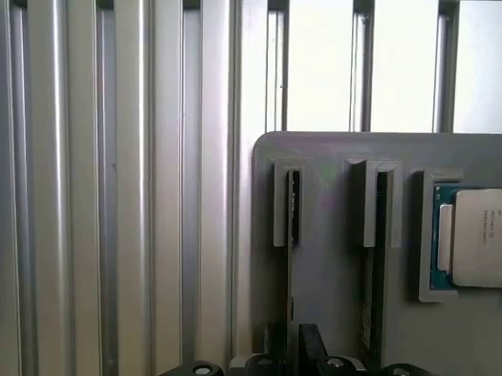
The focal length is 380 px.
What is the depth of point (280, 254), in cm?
17.6
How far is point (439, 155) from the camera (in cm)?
17.1
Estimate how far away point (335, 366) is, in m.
0.108
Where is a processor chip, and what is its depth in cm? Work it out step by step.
Position in the image: (493, 236)
Edges: (494, 287), (498, 188)
Size in pixels = √((498 - 494)² + (287 - 188)²) = 99 px
Physical size ≈ 4.2 cm
Depth = focal length · physical size / size in pixels = 380 · 4.2 / 99 = 16.1 cm
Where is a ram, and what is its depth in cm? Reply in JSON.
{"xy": [292, 236], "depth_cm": 15.3}
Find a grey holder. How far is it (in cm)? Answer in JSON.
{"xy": [328, 236], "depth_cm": 17.4}
